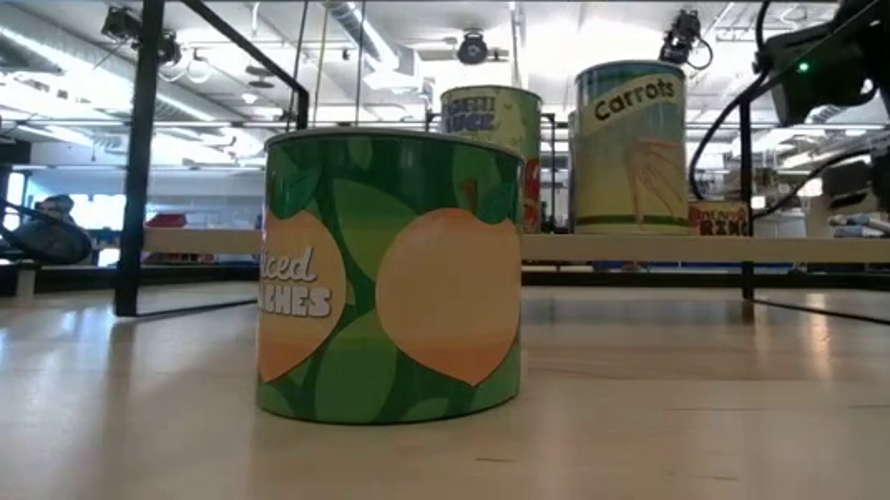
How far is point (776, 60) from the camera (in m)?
0.44
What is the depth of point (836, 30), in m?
0.45
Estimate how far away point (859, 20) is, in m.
0.44
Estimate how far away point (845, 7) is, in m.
0.42
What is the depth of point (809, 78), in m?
0.43
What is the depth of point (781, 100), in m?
0.45
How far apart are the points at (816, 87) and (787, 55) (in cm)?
3.4
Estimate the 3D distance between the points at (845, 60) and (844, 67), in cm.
0.5
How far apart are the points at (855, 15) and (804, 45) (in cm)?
4.0
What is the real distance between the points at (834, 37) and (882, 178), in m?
0.12
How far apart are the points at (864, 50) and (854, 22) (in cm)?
2.6
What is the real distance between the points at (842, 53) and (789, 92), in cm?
4.7
